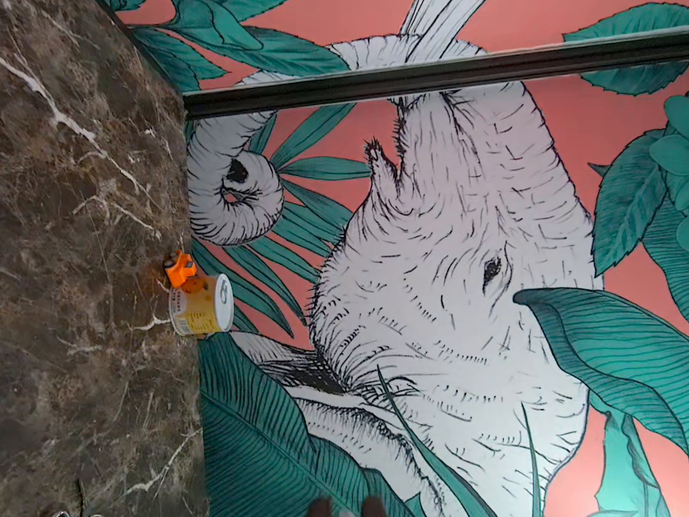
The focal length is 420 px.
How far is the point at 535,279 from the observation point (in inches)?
27.49

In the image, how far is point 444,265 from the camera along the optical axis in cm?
71.3

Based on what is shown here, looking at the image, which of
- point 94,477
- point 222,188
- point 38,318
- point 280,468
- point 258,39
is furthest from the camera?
point 222,188

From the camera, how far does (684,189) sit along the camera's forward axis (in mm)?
701

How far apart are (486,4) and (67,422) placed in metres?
0.68

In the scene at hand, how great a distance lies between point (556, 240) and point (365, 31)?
0.43 metres

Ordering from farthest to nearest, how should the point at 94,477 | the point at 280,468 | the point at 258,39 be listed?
the point at 280,468 > the point at 258,39 > the point at 94,477

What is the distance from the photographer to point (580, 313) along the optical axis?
0.69m

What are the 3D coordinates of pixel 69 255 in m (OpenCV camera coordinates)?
(-0.243, -0.002, 0.375)

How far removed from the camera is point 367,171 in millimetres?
740

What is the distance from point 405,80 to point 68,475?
0.68m

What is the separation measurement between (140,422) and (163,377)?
0.07m

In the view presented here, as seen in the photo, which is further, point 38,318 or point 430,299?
point 430,299

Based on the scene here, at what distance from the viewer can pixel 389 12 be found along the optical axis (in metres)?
0.60

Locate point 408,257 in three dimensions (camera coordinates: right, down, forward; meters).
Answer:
(0.108, -0.001, 0.718)

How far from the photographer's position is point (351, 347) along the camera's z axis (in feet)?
2.31

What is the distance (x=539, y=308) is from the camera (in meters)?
0.69

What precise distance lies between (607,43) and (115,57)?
0.74 metres

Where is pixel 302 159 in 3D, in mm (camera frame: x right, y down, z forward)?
(-74, -161, 748)

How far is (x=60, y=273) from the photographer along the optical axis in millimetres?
364

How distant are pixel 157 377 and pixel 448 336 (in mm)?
441

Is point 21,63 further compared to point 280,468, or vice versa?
point 280,468

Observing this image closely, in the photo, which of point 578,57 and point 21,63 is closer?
point 21,63
